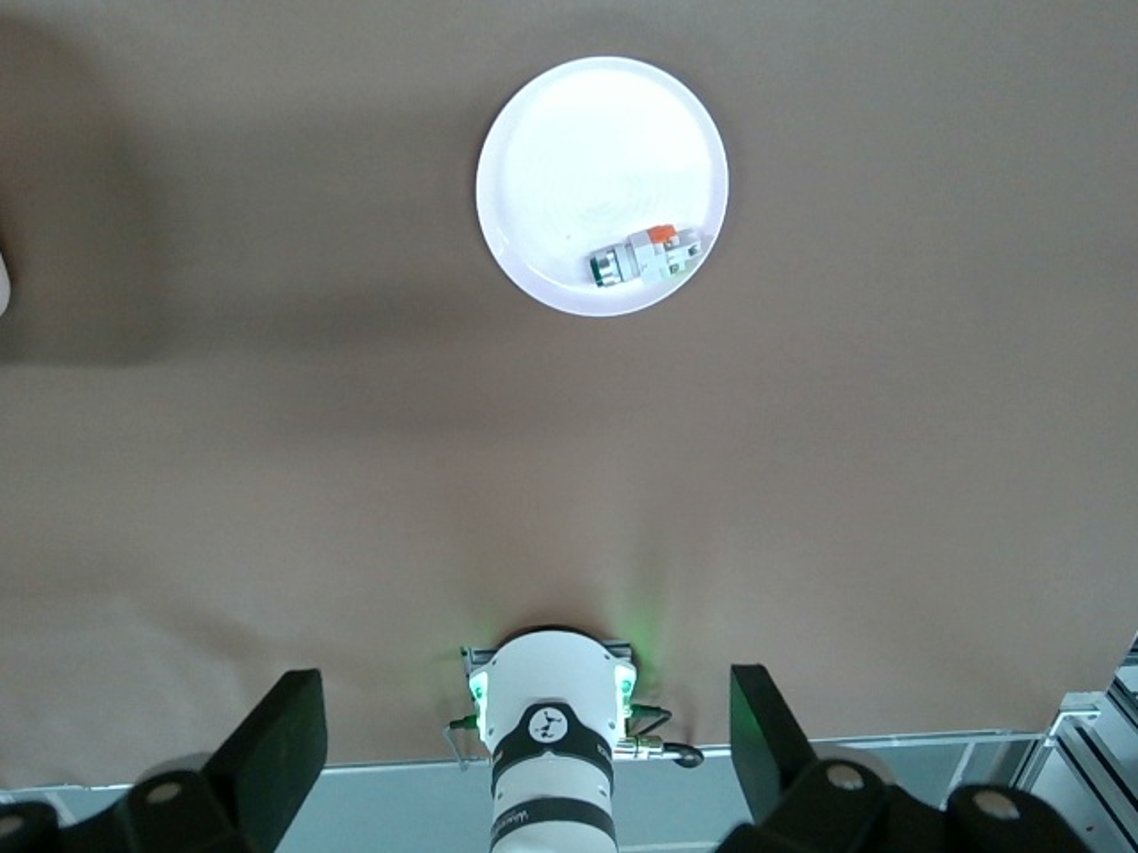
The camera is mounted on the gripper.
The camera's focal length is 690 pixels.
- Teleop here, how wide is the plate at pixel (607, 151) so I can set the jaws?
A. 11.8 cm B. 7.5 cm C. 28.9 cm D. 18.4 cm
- D
